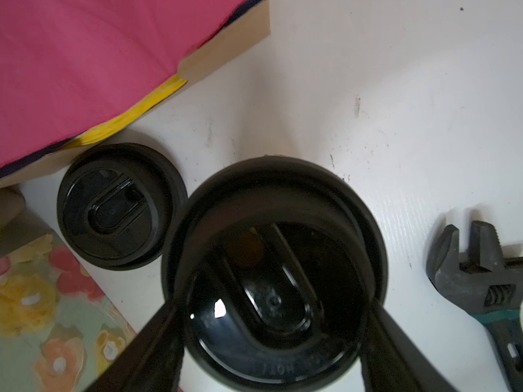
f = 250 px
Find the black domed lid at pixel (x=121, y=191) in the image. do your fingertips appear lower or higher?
In the image, the fingertips appear lower than the black domed lid at pixel (x=121, y=191).
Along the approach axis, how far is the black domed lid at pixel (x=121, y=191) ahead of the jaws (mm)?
For the fingertips to be even with the black domed lid at pixel (x=121, y=191), the arm must advance 87 mm.
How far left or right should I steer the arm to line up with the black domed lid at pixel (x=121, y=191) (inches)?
The left/right displacement of the black domed lid at pixel (x=121, y=191) relative to the tool tip is 4.2 in left.
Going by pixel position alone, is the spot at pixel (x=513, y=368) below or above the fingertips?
The spot at pixel (x=513, y=368) appears below the fingertips in the photo.
